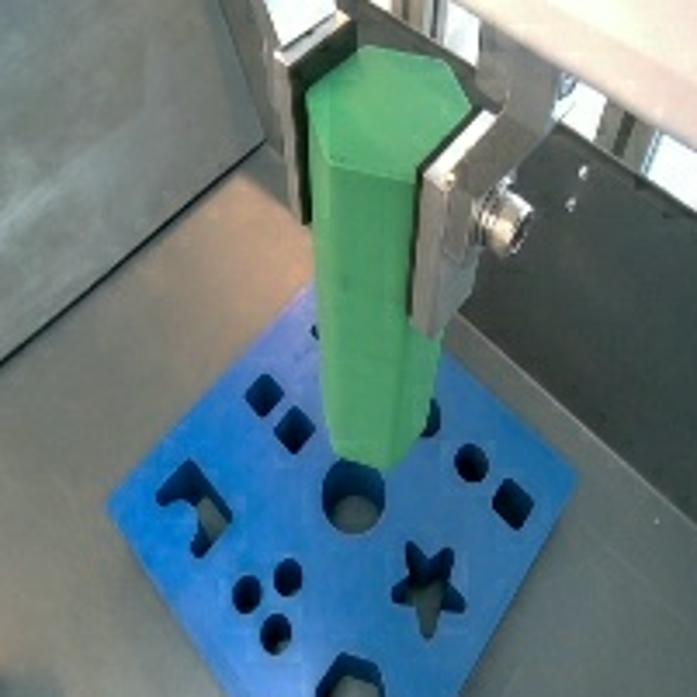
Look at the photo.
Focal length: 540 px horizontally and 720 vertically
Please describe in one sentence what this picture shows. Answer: A metal gripper holds a green hexagonal peg above a blue board with holes of various shapes, resting on a grey surface.
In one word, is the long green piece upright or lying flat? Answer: Upright
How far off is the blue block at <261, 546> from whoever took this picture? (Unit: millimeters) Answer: about 348 millimeters
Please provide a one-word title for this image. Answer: Insertion
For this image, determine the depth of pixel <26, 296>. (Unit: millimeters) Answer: about 480 millimeters
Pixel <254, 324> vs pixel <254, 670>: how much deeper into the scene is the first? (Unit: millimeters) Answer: about 173 millimeters
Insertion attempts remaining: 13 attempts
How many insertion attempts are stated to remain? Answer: 13 attempts
